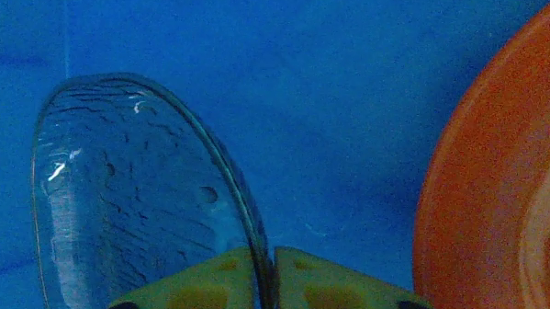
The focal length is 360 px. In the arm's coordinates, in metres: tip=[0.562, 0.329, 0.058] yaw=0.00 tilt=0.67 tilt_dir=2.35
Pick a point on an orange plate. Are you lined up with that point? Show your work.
Orange plate: at (488, 201)
Going straight down, the gripper lands at: (309, 235)
Gap right in the image ≈ 0.050 m
Gap up in the image ≈ 0.018 m
Image right, in the arm's axes = (cos(yaw), sin(yaw)) = (cos(0.00), sin(0.00)) = (1.000, 0.000)
Image up, in the arm's axes = (-sin(yaw), cos(yaw)) = (0.000, 1.000)
Move = gap right · image right + gap up · image up = 0.050 · (1.000, 0.000) + 0.018 · (0.000, 1.000) = (0.050, 0.018) m
Target = tip + move = (0.562, 0.329) + (0.050, 0.018) = (0.612, 0.347) m
Length of the move = √(0.050² + 0.018²) = 0.053 m
Lined up (within 0.02 m)? 0.053 ≥ 0.02, so no
